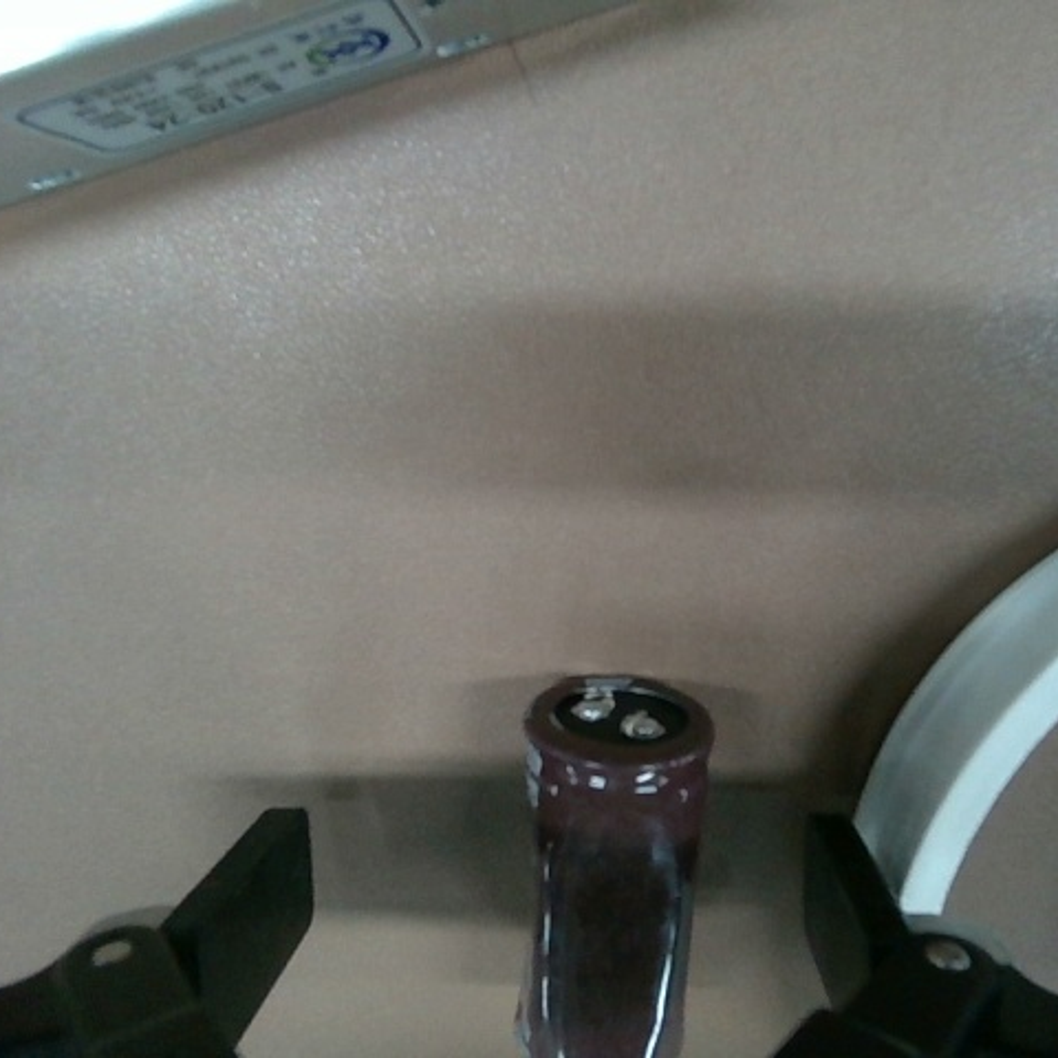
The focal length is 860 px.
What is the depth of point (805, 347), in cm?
13.4
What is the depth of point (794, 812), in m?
0.155
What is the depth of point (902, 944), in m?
0.108
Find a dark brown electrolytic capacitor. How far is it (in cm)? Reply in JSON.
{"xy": [620, 743], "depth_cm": 12.6}
